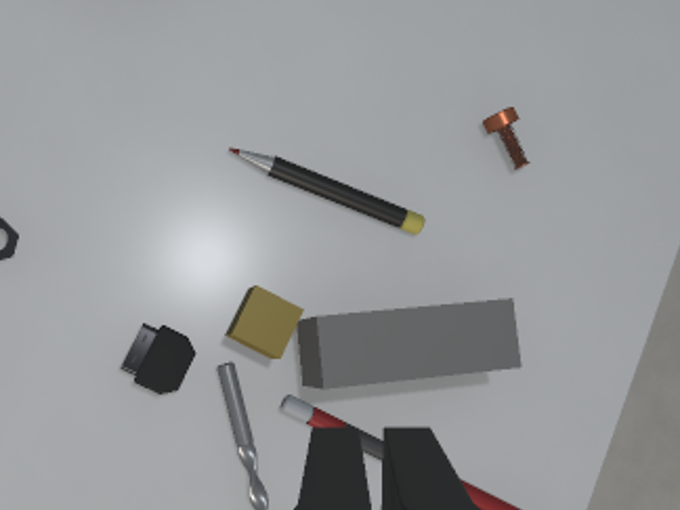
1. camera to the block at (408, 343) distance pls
Around 32.3 cm.
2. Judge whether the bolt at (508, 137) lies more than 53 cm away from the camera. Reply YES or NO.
NO
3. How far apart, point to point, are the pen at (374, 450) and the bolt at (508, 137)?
Best guess: 15.2 cm.
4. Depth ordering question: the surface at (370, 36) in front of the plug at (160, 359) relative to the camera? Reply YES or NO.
NO
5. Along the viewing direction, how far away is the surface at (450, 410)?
Maybe 36.4 cm.
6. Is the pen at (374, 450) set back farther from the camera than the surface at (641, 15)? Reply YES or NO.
NO
